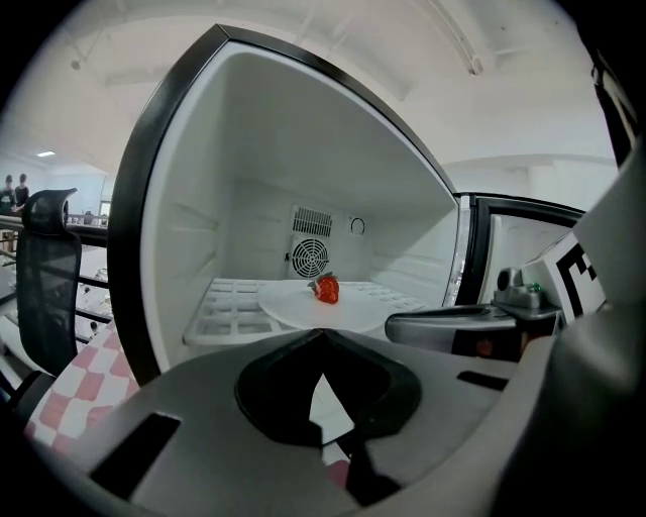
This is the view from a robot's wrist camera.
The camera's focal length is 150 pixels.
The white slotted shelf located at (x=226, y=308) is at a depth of 0.135 metres.
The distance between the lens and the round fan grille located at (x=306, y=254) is 0.295 metres.
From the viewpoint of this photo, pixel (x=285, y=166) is 0.193 metres away.
